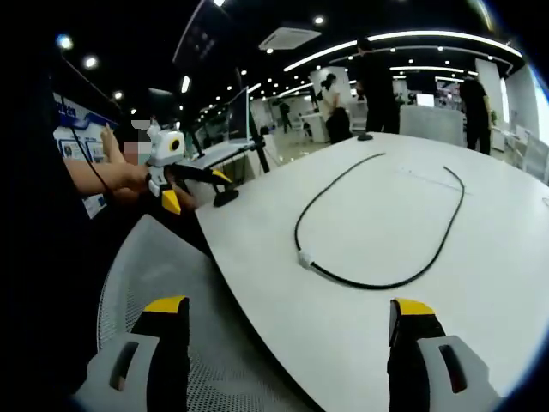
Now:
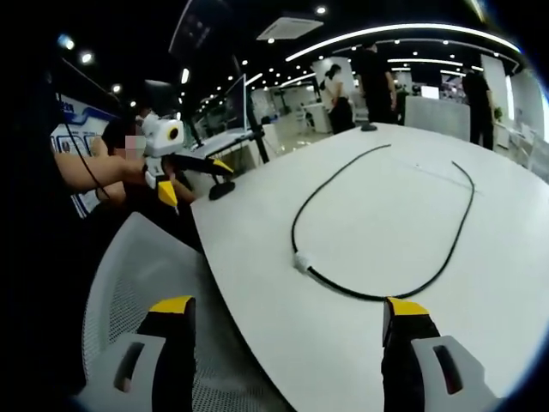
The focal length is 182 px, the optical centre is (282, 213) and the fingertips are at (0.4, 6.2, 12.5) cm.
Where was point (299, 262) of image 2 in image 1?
[302, 259]
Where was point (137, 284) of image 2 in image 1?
[148, 285]
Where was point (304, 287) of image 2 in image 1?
[308, 280]
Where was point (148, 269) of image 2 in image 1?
[162, 268]
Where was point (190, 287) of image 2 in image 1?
[200, 286]
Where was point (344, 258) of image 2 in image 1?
[342, 254]
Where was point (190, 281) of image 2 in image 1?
[200, 281]
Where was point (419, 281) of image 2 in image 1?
[409, 273]
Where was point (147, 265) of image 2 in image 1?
[161, 264]
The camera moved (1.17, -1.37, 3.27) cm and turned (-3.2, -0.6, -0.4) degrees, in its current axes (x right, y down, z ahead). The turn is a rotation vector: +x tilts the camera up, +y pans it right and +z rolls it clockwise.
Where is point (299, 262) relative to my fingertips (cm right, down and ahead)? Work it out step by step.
In image 1: (302, 259)
Lens distortion: small
Without the rotation = (302, 259) rotated by (3.2, 0.6, 0.4) degrees = (303, 249)
Disparity in y = 249 - 262 = -13 px
Pixels from centre = 249 - 213 = 36 px
Depth = (focal length * move down - pixels from centre * move ahead) / disparity = (182 * (-1.37) - 36 * 3.27) / (-13) = (-249.34 - 117.72) / (-13) = -367.06 / (-13) = 28.2 cm
Right of the camera: about 2.7 cm
Down from the camera: about 7.9 cm
Offset = (right, down, depth) - fingertips = (2.7, 7.9, 28.2) - (0.4, 6.2, 12.5) = (2.3, 1.7, 15.7) cm
Between the fingers? no
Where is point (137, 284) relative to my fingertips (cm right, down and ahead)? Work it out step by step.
In image 1: (148, 285)
Lens distortion: too large to triangulate
Depth: about 18.8 cm
Right of the camera: about -21.3 cm
Down from the camera: about 10.5 cm
Offset = (right, down, depth) - fingertips = (-21.3, 10.5, 18.8) - (0.4, 6.2, 12.5) = (-21.7, 4.3, 6.3) cm
Between the fingers? no
